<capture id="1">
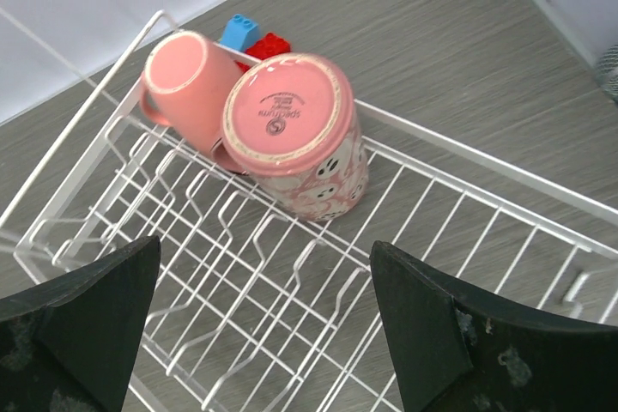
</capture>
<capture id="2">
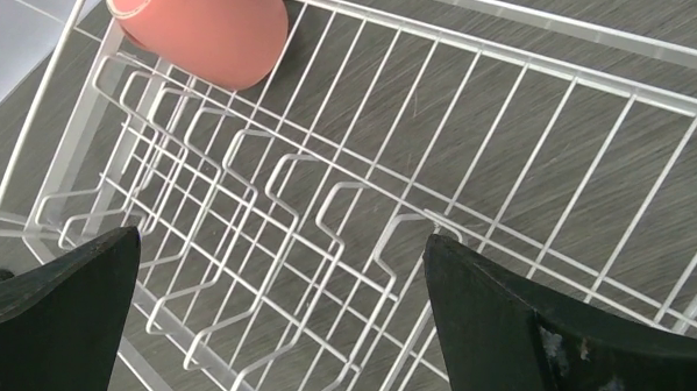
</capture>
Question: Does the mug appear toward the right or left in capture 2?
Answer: Left.

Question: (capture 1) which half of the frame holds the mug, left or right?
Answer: Left.

